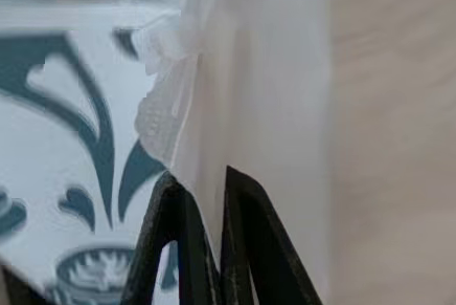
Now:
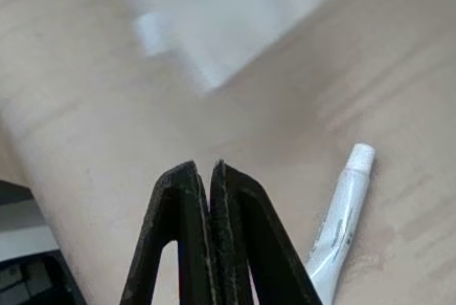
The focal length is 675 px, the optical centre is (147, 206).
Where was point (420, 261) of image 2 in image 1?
out of view
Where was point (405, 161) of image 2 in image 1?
out of view
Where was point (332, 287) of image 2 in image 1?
out of view
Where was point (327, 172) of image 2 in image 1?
out of view
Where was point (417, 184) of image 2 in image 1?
out of view
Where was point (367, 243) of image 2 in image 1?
out of view
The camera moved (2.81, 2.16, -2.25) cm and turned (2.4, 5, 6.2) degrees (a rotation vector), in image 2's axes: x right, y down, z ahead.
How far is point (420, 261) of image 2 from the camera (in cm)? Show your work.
In image 1: out of view, so can't triangulate
Depth by eye ≈ 27.5 cm
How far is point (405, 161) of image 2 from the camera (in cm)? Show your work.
In image 1: out of view, so can't triangulate
Depth by eye ≈ 28.8 cm
